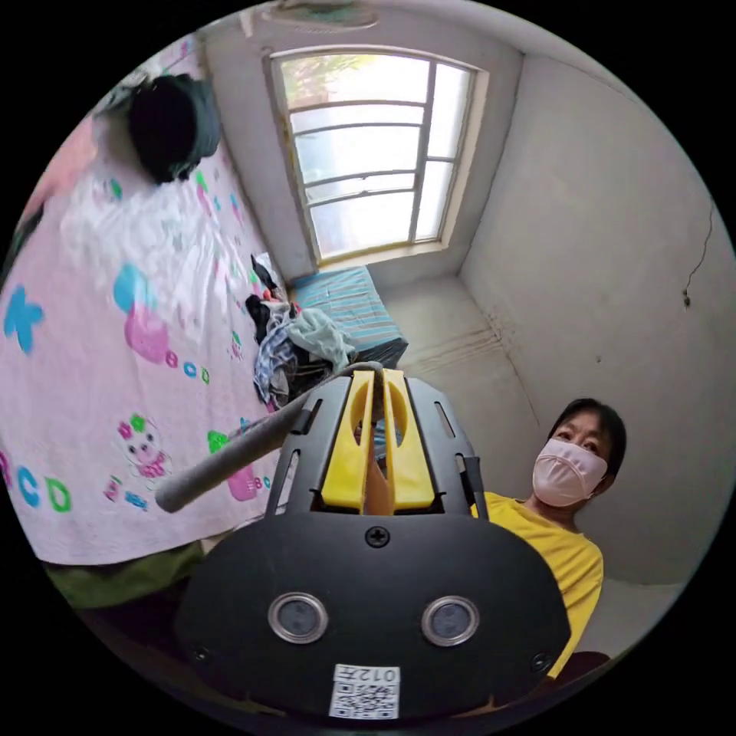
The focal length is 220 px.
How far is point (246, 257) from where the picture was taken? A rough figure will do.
114 cm

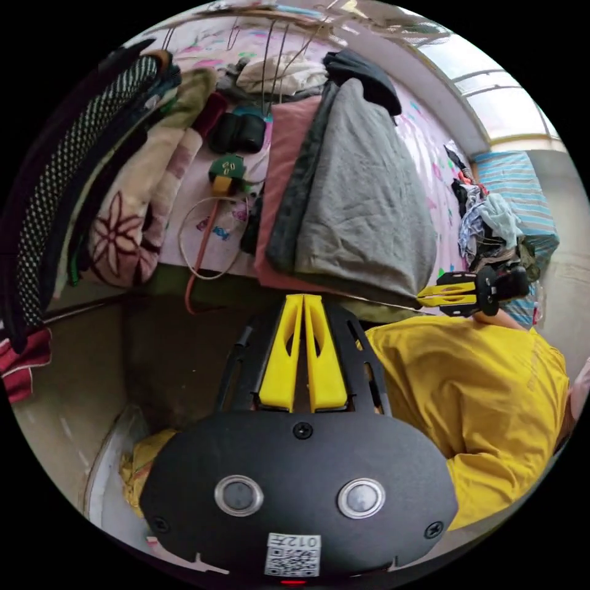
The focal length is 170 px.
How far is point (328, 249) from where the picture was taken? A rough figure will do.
18 cm

